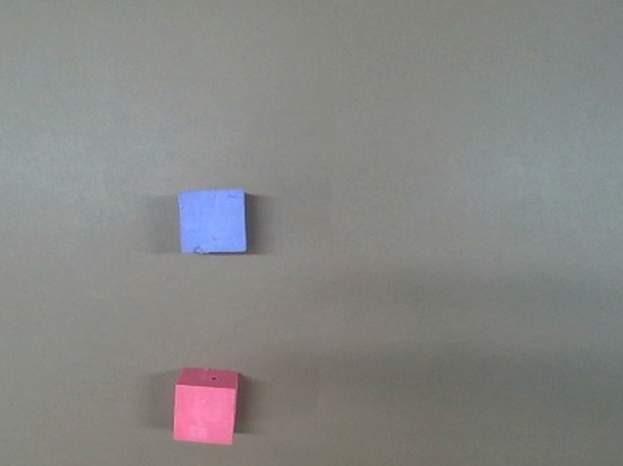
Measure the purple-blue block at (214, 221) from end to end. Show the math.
Actual size: about 6.1 cm
Opposite edges: (180, 223), (245, 220)
Apparent size = sqrt((245 - 180)^2 + (223 - 220)^2) = 65 px
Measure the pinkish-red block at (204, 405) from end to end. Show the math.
Actual size: about 7.5 cm
Opposite edges: (202, 441), (208, 369)
Apparent size = sqrt((208 - 202)^2 + (441 - 369)^2) = 72 px
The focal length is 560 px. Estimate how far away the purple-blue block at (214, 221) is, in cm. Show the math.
Distance from the camera = focal length * actual size / apparent size = 560 * 6.1 / 65 = 52.6 cm
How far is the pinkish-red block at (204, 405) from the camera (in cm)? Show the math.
Distance from the camera = focal length * actual size / apparent size = 560 * 7.5 / 72 = 58.3 cm
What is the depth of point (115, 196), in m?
0.589
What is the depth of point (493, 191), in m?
0.575
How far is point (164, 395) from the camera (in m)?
0.617
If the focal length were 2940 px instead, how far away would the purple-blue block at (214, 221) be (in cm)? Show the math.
Distance from the camera = focal length * actual size / apparent size = 2940 * 6.1 / 65 = 275.9 cm
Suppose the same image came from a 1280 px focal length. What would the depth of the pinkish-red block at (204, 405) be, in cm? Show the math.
Distance from the camera = focal length * actual size / apparent size = 1280 * 7.5 / 72 = 133.3 cm
